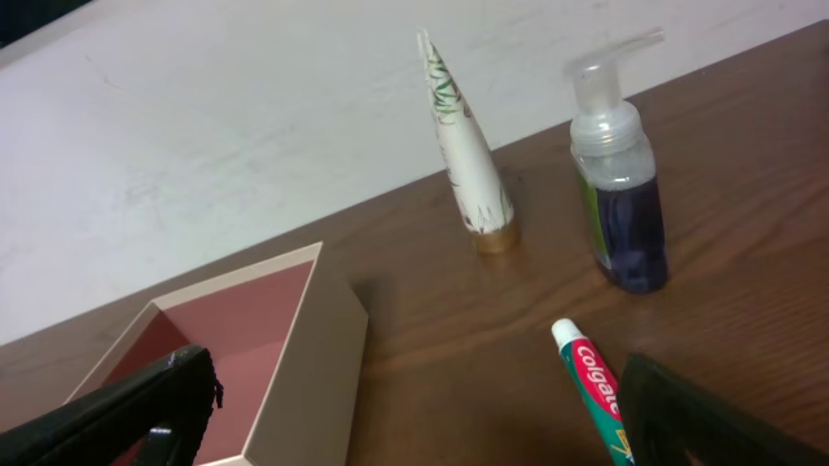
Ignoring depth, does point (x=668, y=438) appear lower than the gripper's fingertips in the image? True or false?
true

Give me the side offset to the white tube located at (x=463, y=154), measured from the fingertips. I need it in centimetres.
4.2 cm to the right

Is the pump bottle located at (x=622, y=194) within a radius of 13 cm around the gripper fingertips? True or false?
false

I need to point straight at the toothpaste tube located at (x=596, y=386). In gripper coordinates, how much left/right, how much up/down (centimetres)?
10.4 cm to the right / 10.6 cm down

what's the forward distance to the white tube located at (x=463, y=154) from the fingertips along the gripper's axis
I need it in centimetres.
around 27.8 cm

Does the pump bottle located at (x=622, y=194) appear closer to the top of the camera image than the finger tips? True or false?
true

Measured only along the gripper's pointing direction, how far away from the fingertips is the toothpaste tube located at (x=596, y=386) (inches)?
around 4.2 in

